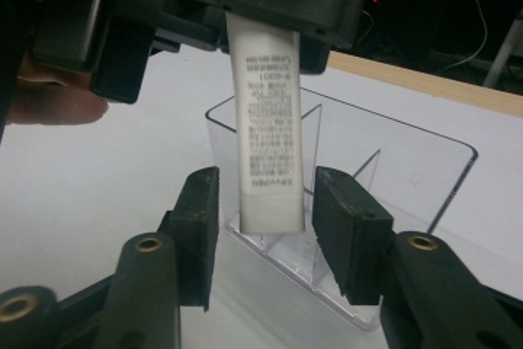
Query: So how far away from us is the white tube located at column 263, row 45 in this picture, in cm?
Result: 7.7 centimetres.
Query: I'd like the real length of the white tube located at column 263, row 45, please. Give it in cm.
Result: 5.2 centimetres.
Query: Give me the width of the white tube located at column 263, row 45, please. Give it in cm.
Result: 1.6 centimetres.
